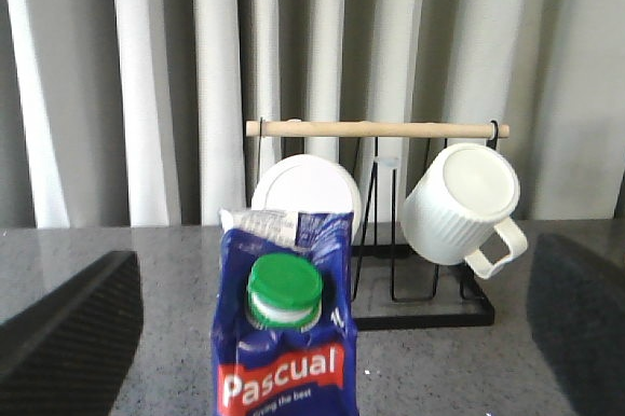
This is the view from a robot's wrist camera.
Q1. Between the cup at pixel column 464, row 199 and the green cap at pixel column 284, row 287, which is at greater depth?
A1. cup

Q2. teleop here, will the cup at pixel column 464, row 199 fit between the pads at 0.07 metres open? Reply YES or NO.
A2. NO

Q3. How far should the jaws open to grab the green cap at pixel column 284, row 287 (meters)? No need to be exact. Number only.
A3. 0.03

